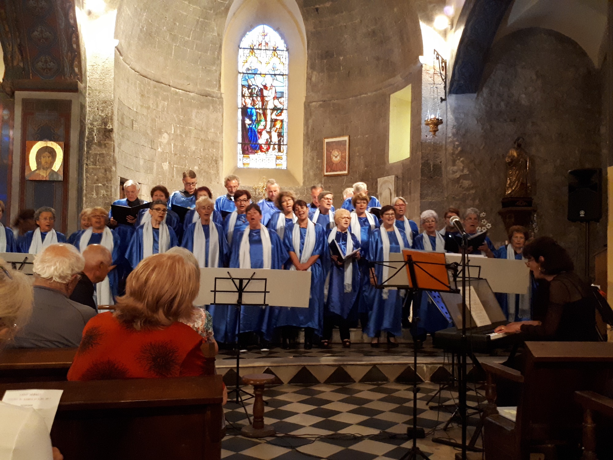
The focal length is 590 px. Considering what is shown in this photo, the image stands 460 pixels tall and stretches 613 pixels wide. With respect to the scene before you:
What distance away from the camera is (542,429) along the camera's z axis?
9.53 ft

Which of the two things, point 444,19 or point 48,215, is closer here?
point 48,215

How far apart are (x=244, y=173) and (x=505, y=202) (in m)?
6.30

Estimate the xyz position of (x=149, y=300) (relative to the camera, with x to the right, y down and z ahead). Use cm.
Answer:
(-60, 26, 224)

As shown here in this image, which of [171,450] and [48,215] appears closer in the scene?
[171,450]

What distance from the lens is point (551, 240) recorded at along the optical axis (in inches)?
152

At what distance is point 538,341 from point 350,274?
386 centimetres

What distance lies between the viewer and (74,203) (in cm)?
1038

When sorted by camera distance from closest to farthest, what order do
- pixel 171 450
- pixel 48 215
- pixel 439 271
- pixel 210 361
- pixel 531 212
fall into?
1. pixel 171 450
2. pixel 210 361
3. pixel 439 271
4. pixel 48 215
5. pixel 531 212

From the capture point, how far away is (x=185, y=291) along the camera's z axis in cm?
231

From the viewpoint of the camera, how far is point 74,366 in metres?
2.25

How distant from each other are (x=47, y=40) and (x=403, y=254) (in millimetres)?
8894

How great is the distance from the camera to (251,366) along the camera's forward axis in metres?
5.83

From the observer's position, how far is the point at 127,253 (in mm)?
6938

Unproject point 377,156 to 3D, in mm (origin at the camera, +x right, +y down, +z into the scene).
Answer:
(1586, -1634, 13188)

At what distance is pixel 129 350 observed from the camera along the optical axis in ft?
7.24

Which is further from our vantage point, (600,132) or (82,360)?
(600,132)

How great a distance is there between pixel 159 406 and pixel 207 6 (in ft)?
43.1

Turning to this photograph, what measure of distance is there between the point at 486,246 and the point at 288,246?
2.59 metres

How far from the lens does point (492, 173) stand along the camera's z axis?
450 inches

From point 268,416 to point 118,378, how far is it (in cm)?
288

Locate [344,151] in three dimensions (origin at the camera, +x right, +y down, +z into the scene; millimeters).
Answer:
(883, -1819, 13820)

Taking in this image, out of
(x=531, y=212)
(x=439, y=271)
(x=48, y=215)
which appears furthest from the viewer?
(x=531, y=212)
